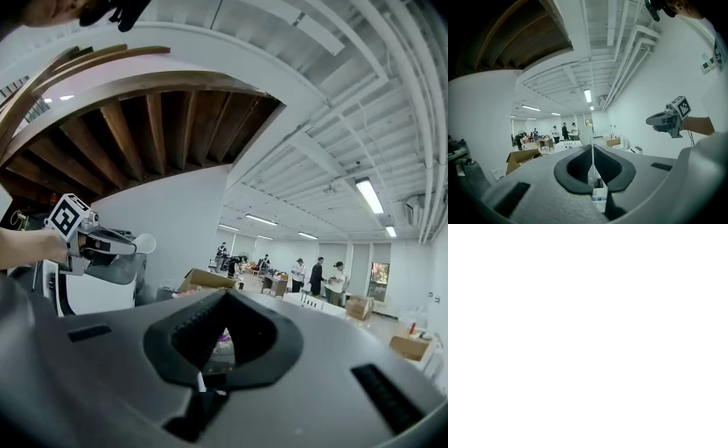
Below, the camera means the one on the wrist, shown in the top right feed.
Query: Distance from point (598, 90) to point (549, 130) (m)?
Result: 4.33 m
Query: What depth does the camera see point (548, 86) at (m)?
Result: 2.05 m
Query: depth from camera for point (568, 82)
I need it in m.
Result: 2.03 m
